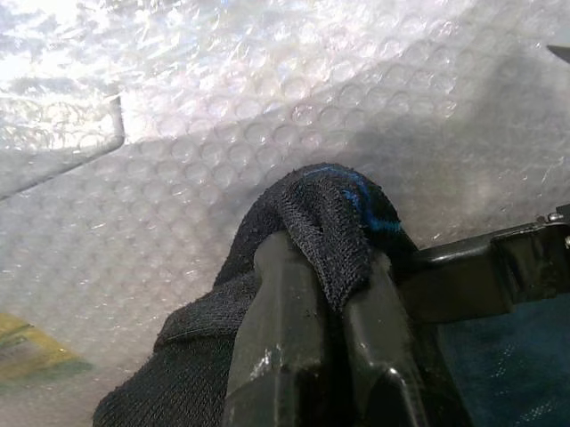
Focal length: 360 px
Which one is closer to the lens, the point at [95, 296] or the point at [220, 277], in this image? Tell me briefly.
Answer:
The point at [220, 277].
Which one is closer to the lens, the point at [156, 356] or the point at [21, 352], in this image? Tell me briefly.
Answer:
The point at [156, 356].
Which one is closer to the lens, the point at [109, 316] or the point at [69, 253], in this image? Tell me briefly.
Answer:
The point at [69, 253].
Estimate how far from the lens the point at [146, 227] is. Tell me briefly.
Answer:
Somewhere near 5.4 inches.
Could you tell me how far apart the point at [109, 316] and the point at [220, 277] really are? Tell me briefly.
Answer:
Best guess: 3.3 inches.
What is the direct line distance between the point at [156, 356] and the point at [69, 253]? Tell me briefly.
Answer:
About 2.6 inches.
